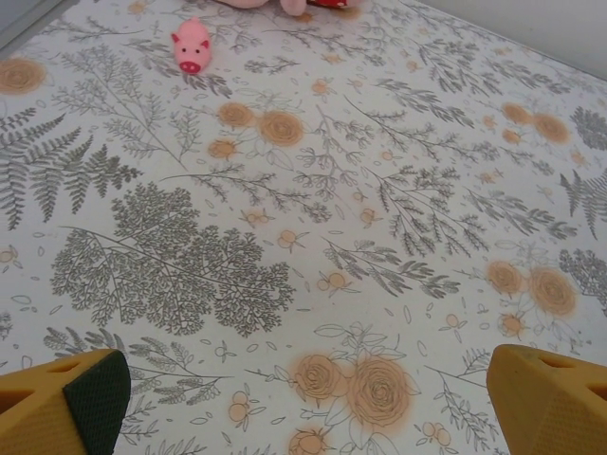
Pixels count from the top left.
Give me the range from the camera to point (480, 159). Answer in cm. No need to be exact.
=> I'd estimate 35 centimeters.
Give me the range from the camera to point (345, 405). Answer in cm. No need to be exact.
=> I'd estimate 23 centimeters.
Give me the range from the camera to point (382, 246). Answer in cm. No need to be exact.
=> I'd estimate 29 centimeters.
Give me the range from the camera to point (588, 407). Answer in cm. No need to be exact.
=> I'd estimate 6 centimeters.
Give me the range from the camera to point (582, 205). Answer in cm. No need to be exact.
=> I'd estimate 35 centimeters.
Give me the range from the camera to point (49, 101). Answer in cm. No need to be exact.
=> I'd estimate 29 centimeters.
